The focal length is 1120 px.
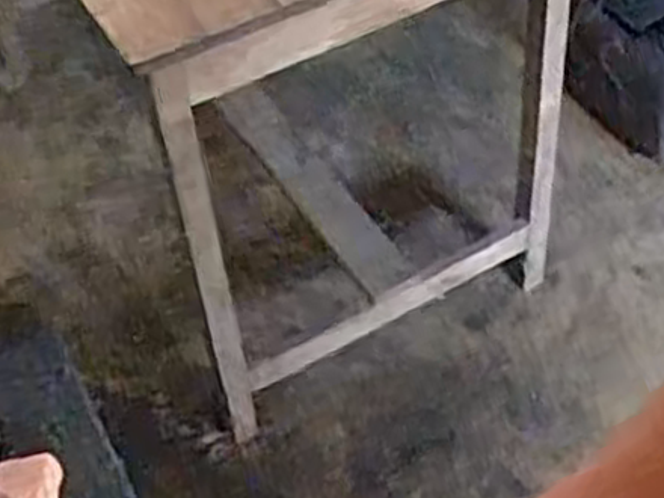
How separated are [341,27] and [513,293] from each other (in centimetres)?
71.2

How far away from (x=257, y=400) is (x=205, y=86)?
2.074ft

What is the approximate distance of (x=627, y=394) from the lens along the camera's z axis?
167.5 cm

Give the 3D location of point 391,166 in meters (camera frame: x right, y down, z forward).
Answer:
(0.115, -0.158, 2.132)

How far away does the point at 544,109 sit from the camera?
1.549 metres

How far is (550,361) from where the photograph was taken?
172.9 cm

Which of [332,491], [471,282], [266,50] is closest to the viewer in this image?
[266,50]

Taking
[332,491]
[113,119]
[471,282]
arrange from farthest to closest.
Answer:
1. [113,119]
2. [471,282]
3. [332,491]

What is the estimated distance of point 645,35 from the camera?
187.3cm

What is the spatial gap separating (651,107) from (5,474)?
1.275 m

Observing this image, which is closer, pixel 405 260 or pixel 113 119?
pixel 405 260

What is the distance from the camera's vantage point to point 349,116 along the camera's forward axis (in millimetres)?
2036

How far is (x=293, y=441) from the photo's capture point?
168.1 cm

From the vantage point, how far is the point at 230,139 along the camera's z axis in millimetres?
1843

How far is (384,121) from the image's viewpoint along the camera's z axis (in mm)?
2079

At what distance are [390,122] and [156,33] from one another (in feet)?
3.274

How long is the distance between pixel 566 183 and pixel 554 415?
548 mm

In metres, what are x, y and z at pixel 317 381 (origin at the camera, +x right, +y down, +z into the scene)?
(-0.020, 0.198, 1.720)

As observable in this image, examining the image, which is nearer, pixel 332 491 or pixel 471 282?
pixel 332 491

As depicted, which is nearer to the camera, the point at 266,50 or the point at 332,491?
the point at 266,50

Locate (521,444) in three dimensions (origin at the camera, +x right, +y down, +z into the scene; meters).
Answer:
(0.278, 0.284, 1.656)

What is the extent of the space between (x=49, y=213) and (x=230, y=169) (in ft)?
1.513

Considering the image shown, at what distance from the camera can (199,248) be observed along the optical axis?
1.344 meters
